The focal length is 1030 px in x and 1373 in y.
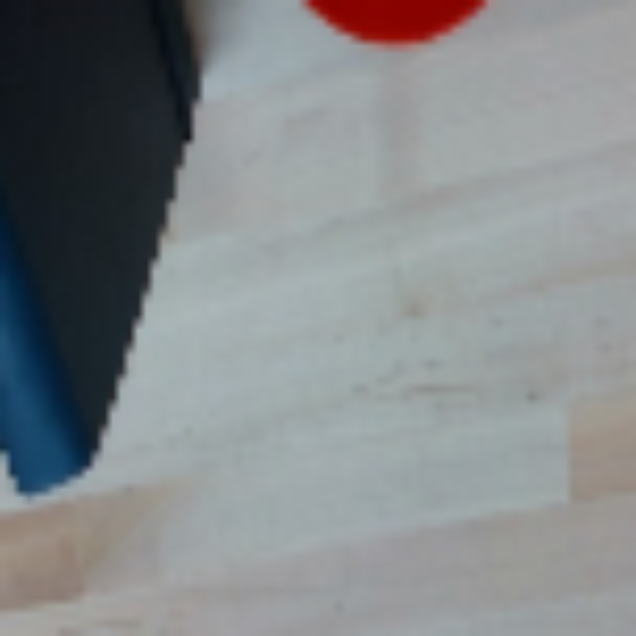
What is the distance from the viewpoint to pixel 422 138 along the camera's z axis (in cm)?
34.8

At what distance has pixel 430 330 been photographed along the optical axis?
1.230 feet

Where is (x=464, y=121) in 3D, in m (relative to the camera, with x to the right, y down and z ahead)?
(0.049, -0.049, 0.345)

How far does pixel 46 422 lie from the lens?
0.212 metres

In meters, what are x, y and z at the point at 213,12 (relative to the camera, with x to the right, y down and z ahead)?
(-0.034, -0.074, 0.336)

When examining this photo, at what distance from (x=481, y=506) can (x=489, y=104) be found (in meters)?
0.124

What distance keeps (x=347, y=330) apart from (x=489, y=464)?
70 mm

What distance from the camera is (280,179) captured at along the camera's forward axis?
356 mm

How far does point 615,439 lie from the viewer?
0.389 metres

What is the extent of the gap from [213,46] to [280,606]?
17.7 centimetres

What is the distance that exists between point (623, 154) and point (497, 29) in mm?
55

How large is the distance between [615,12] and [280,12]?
0.107 m

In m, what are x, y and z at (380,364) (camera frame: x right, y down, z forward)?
(0.023, 0.013, 0.381)

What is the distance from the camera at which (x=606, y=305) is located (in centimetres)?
36.8

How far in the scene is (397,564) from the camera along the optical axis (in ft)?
1.358

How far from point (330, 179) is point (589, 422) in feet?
0.399

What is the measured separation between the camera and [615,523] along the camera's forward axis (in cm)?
40.3

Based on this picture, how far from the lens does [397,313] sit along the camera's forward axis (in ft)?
1.223
